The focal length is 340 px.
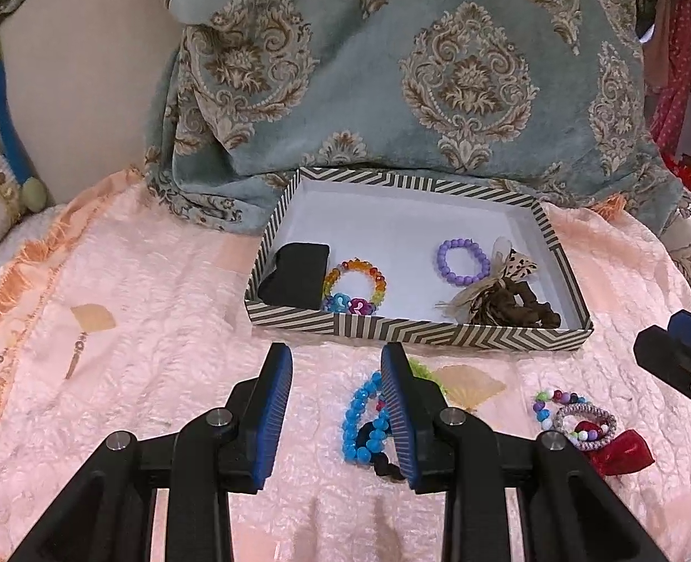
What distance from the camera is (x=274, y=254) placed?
1.163ft

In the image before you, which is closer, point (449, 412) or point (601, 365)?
point (449, 412)

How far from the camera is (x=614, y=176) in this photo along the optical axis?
0.46 metres

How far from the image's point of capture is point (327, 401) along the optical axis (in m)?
0.25

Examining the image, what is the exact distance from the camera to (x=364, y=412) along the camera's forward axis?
0.813 ft

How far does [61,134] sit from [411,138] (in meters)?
0.65

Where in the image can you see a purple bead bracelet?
(463, 261)

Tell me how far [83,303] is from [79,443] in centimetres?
18.1

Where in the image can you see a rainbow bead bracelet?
(354, 289)

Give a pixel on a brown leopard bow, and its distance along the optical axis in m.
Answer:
[499,297], 0.300 m

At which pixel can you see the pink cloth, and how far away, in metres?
[115, 336], 0.285 metres

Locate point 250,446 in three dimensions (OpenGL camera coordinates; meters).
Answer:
(-0.022, -0.039, -0.071)

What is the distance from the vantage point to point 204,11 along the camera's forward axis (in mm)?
278

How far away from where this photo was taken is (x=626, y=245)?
36.5cm

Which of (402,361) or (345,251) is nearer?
(402,361)

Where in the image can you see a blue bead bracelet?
(363, 420)

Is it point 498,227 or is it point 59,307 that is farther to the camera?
point 498,227

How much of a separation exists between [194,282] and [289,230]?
12.4cm

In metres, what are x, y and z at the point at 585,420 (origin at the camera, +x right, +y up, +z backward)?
(0.206, -0.123, -0.222)

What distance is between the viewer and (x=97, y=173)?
51.0cm

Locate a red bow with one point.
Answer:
(625, 454)

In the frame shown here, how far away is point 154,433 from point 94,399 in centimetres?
8.6

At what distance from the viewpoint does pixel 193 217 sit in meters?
0.41
